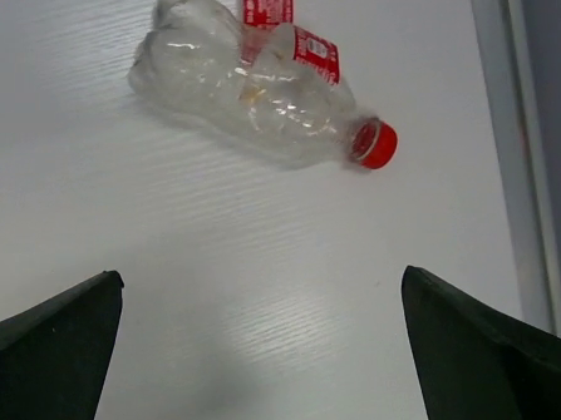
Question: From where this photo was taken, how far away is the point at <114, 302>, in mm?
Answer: 143

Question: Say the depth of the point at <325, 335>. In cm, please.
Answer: 35.0

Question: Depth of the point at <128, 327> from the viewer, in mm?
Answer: 315

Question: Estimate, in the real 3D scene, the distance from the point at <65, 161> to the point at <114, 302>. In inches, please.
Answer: 7.0

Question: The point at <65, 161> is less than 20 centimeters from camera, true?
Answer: No

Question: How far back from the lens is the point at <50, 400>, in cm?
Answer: 10.3

